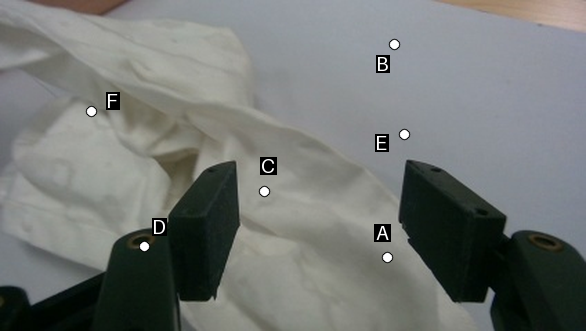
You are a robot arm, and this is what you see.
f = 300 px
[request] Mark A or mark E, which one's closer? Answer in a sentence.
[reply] Mark A is nearer.
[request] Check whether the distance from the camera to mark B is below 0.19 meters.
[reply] no
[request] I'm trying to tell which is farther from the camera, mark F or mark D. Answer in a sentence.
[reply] Mark F, it's more distant.
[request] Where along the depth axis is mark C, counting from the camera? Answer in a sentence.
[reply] Mark C sits about 0.165 meters away.
